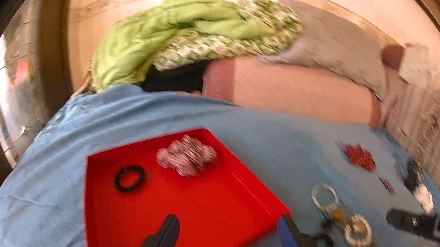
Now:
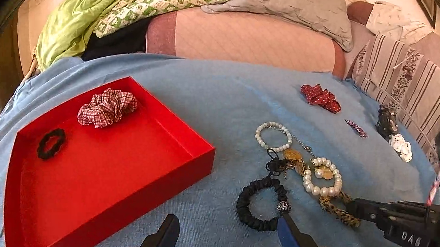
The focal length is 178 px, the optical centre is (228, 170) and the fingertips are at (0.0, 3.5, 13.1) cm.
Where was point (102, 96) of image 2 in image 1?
[185, 145]
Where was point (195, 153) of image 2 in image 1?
[273, 213]
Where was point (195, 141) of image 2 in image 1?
[273, 202]
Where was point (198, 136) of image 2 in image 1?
[276, 198]
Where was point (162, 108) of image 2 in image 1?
[241, 165]
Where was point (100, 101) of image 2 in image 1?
[184, 150]
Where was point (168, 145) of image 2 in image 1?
[248, 203]
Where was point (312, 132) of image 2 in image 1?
[353, 191]
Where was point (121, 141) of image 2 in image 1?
[204, 191]
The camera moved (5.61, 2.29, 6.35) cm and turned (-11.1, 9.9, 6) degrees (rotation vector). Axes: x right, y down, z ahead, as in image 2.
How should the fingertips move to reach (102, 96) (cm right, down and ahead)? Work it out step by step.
Same point in image 1: (185, 145)
Lens distortion: too large to triangulate
Estimated depth: about 19.3 cm
Right of the camera: about -18.4 cm
Down from the camera: about -10.9 cm
From the fingertips = (right, down, depth) - fingertips = (-18.4, -10.9, 19.3) - (0.0, 3.5, 13.1) = (-18.4, -14.4, 6.2) cm
Between the fingers? no
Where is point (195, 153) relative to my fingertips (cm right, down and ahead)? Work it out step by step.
Same point in image 1: (273, 213)
Lens distortion: small
Without the rotation = (273, 213) rotated by (11.1, -9.9, -6) degrees = (243, 174)
Parallax in x = 243 - 195 = 48 px
Pixels from centre = 243 - 228 = 15 px
Depth = (focal length * move right - pixels from centre * move ahead) / parallax = (178 * 5.61 - 15 * 6.35) / 48 = (998.58 - 95.25) / 48 = 903.33 / 48 = 18.8 cm
Right of the camera = (x - centre x) * depth / focal length = (195 - 228) * 18.8 / 178 = -3.5 cm
Down from the camera = (y - centre y) * depth / focal length = (153 - 170) * 18.8 / 178 = -1.8 cm
From the fingertips = (right, down, depth) - fingertips = (-3.5, -1.8, 18.8) - (0.0, 3.5, 13.1) = (-3.5, -5.3, 5.7) cm
Between the fingers? no
